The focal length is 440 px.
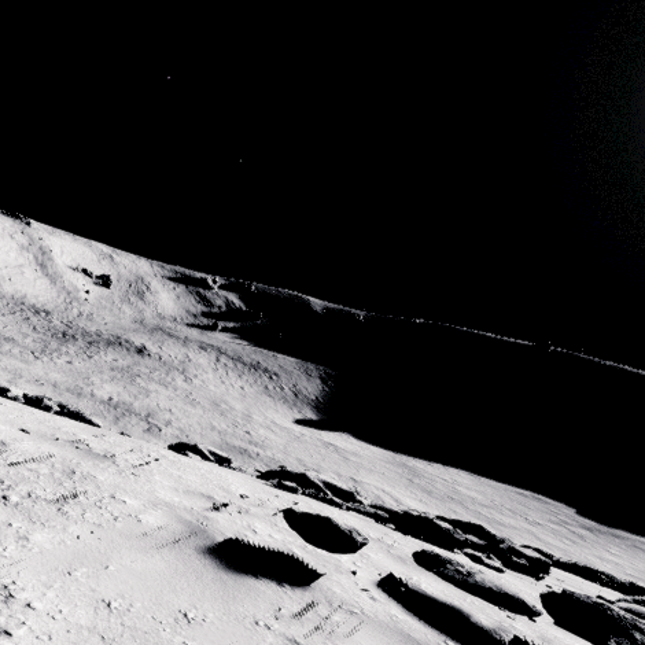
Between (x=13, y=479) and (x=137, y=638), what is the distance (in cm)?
208

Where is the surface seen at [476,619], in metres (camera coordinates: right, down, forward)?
(1.37, 2.66, 3.67)

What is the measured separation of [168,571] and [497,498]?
47.7 metres

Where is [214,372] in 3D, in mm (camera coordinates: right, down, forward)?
(-16658, 8183, 67949)

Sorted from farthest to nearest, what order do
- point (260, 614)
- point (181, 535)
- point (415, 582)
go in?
point (415, 582) > point (181, 535) > point (260, 614)

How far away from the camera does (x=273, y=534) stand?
13.2ft

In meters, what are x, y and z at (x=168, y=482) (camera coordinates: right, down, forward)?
(-1.67, 1.75, 4.65)

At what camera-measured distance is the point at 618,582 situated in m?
13.9

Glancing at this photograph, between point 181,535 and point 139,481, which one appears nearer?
point 181,535

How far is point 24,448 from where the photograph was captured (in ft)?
13.7

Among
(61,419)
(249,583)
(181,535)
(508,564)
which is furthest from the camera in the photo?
(508,564)

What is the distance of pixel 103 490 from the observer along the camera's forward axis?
12.1 ft

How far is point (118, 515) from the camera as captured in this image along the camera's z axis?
10.6 ft

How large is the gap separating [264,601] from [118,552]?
949mm

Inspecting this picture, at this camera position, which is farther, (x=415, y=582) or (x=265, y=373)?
(x=265, y=373)

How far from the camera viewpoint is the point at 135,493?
3899 millimetres

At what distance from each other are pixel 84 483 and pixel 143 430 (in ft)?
100

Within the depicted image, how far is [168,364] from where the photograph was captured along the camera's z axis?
62.4m

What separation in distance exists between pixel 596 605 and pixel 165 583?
11.6 ft

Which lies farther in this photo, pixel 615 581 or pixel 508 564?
pixel 615 581

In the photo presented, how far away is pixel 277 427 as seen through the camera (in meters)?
50.0

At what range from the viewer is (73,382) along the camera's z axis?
133 feet

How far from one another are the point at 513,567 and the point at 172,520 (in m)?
7.98
